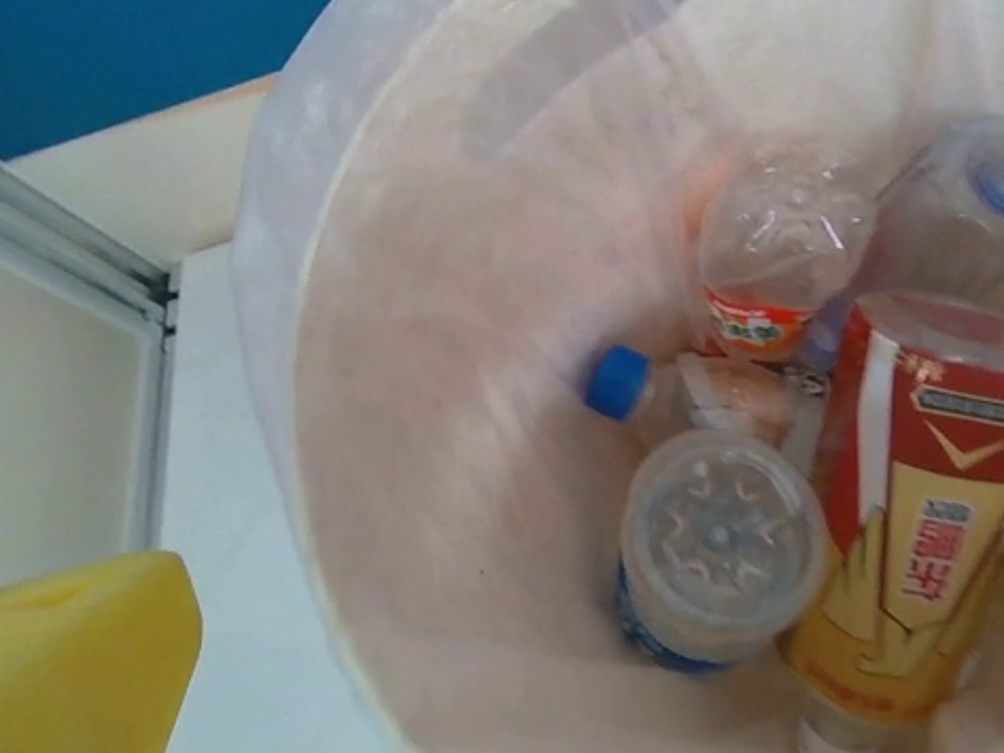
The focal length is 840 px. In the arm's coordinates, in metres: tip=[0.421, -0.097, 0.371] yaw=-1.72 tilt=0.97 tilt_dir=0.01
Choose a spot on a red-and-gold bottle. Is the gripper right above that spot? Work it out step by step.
Red-and-gold bottle: pixel (935, 518)
Going straight down, the gripper lands at: (765, 691)
Offset right in the image: about 0.061 m
Offset up in the image: about 0.046 m
Image right, in the arm's axes = (cos(yaw), sin(yaw)) = (cos(-1.72), sin(-1.72)) = (-0.149, -0.989)
Image up, in the arm's axes = (-sin(yaw), cos(yaw)) = (0.989, -0.149)
Move = offset right * image right + offset up * image up = 0.061 * (-0.149, -0.989) + 0.046 * (0.989, -0.149) = (0.036, -0.067) m
Target = tip + move = (0.421, -0.097) + (0.036, -0.067) = (0.457, -0.164) m
Length of the move = sqrt(0.036^2 + (-0.067)^2) = 0.076 m
Lined up (within 0.02 m)? 0.076 >= 0.02, so no
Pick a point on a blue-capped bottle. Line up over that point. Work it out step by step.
Blue-capped bottle: pixel (650, 389)
Going straight down, the gripper lands at: (765, 691)
Offset right in the image: about -0.036 m
Offset up in the image: about 0.116 m
Image right, in the arm's axes = (cos(yaw), sin(yaw)) = (cos(-1.72), sin(-1.72)) = (-0.149, -0.989)
Image up, in the arm's axes = (-sin(yaw), cos(yaw)) = (0.989, -0.149)
Move = offset right * image right + offset up * image up = -0.036 * (-0.149, -0.989) + 0.116 * (0.989, -0.149) = (0.120, 0.018) m
Target = tip + move = (0.421, -0.097) + (0.120, 0.018) = (0.541, -0.079) m
Length of the move = sqrt(0.120^2 + 0.018^2) = 0.121 m
Lined up before moving (within 0.02 m)? 0.121 >= 0.02, so no
